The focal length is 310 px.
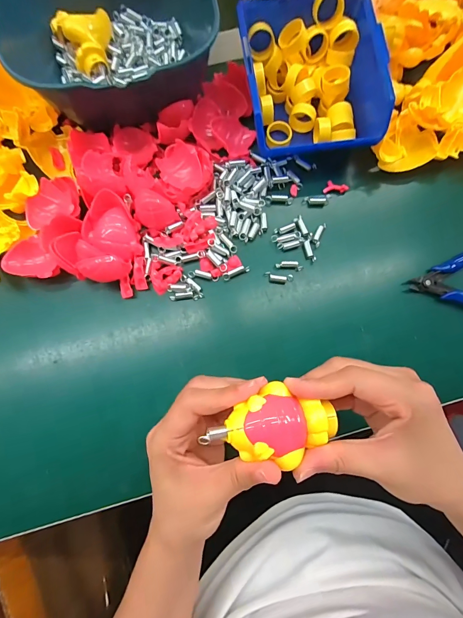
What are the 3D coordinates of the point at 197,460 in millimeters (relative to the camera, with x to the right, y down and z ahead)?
(-22, 97, 200)

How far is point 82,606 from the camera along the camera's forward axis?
34.2 cm

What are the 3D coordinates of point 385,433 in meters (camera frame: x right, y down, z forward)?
(0.092, 0.074, 0.183)

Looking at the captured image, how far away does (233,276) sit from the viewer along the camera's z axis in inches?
11.83

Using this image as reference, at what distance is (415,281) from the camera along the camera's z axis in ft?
0.961

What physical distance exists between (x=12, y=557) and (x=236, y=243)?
36.7 centimetres

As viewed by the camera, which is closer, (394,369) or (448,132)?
(394,369)

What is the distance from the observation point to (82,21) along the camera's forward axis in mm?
310

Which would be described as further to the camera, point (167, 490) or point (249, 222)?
point (249, 222)

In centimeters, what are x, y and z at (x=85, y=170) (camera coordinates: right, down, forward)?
(-12.1, -11.5, 27.0)

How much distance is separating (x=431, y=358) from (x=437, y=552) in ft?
0.658

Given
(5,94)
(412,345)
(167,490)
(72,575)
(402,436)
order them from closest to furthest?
(402,436) < (167,490) < (412,345) < (5,94) < (72,575)

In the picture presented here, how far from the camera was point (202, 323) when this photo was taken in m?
0.292

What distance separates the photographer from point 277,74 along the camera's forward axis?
0.327 meters

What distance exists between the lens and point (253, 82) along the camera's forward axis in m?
0.266

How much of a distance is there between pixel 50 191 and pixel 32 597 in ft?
1.246

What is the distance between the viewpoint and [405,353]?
27.8 cm

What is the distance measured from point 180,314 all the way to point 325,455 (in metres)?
0.172

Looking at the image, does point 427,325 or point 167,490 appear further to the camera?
point 427,325

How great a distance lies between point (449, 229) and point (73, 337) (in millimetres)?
383

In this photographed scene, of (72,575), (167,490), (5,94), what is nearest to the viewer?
(167,490)

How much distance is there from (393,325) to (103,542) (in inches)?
17.92

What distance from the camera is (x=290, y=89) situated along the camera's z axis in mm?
308
